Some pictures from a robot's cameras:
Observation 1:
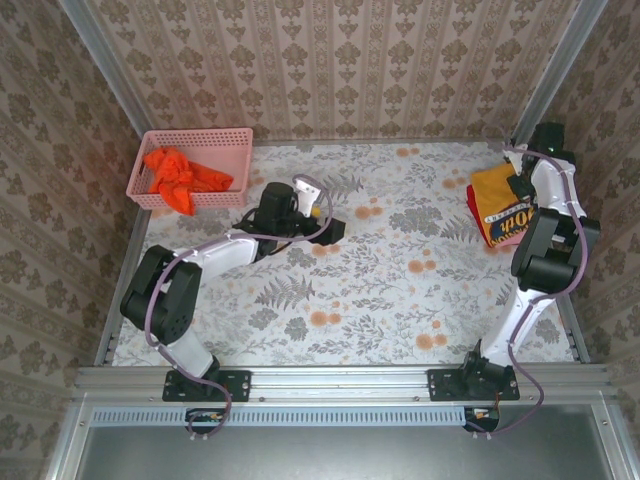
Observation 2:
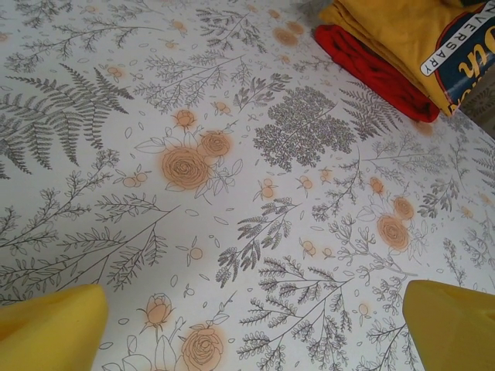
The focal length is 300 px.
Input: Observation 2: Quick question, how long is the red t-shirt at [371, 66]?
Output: 219 millimetres.
